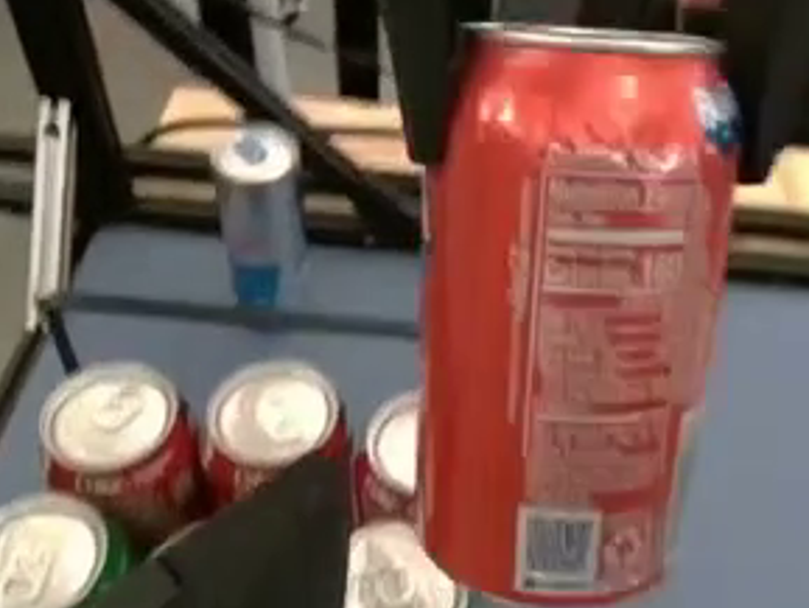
what length is the red can at pixel (580, 205)
(Unit: meters)
Approximately 0.119 metres

Is it the red can at pixel (580, 205) or the green can at pixel (40, 556) that's closer to the camera?
The red can

How wide is the red can at pixel (580, 205), for grasping purposes? (Unit: meters)
Approximately 0.060 metres

